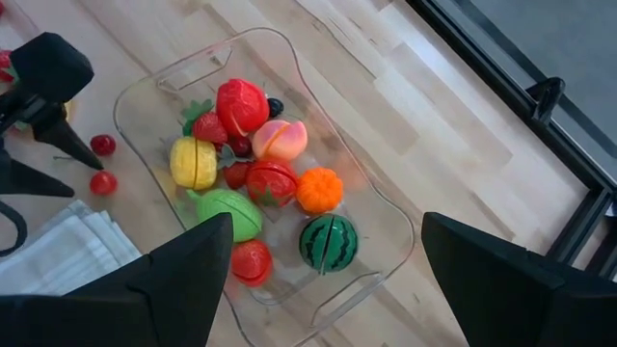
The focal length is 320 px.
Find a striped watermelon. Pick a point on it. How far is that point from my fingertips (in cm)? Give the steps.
Where the fingertips would meet: pixel (338, 227), depth ≈ 10.9 cm
Striped watermelon: pixel (329, 237), depth ≈ 30.7 cm
Ahead = object depth − fingertip depth = 30.7 − 10.9 = 19.8 cm
Right of the fingertips ≈ 1.1 cm
Down from the fingertips ≈ 4.4 cm
Distance = √(ahead² + right² + down²) = √(19.8² + 1.1² + 4.4²) = 20.3 cm
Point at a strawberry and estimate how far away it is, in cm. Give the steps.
Position in the image: (208, 130)
Edges: (192, 127), (223, 127)
Size in the image = 223 − 192 = 31 px
Real size ≈ 3.1 cm
Depth = focal length × real size / size in the image = 320 × 3.1 / 31 = 32.0 cm
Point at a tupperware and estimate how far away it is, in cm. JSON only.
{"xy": [285, 309], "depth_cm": 34.4}
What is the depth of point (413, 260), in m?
0.381
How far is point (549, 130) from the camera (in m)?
0.436
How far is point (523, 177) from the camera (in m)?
0.432
